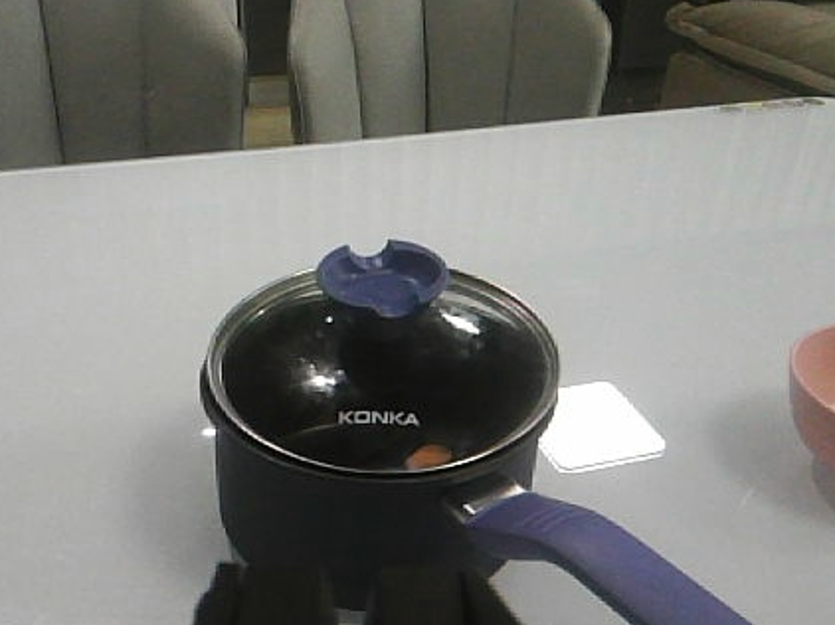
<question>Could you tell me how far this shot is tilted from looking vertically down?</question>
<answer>Approximately 61°</answer>
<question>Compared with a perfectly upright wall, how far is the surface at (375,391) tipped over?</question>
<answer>Approximately 74°</answer>
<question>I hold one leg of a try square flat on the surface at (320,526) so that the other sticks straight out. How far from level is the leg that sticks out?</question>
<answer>Approximately 5°</answer>
